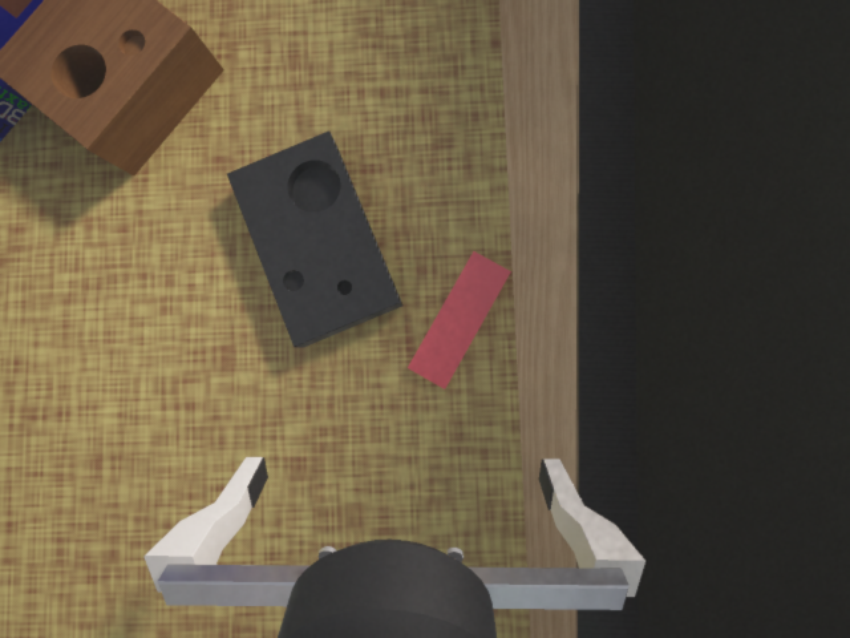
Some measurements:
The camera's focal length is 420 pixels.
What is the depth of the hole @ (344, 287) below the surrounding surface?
0.3 inches
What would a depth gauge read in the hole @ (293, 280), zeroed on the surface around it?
0.2 inches
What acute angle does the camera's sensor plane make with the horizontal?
5°
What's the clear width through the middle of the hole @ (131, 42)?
0.6 inches
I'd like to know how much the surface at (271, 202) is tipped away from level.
0°
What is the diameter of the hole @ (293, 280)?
0.5 inches
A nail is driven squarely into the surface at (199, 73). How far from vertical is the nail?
90°
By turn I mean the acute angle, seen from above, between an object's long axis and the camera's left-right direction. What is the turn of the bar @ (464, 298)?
60°
